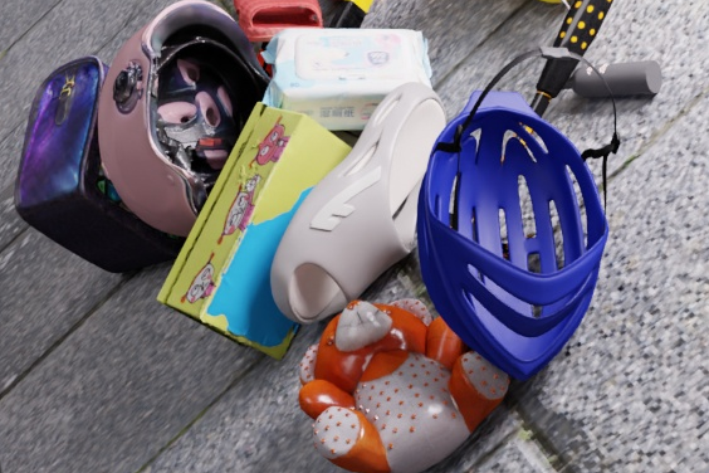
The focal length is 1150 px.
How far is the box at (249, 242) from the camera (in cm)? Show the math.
Edges: (317, 122), (215, 330)
Actual size ≈ 22.6 cm
Size in the image = sqrt((317 - 215)^2 + (330 - 122)^2) = 232 px
Depth = focal length * actual size / size in the image = 1150 * 22.6 / 232 = 112.0 cm
